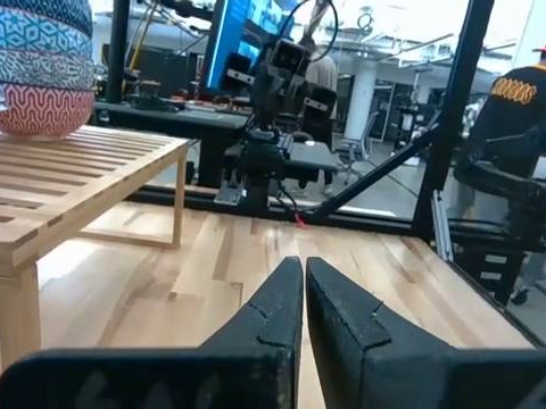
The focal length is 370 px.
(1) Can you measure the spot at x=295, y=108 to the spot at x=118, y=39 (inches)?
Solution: 31.9
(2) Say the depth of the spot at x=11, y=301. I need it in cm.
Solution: 17.2
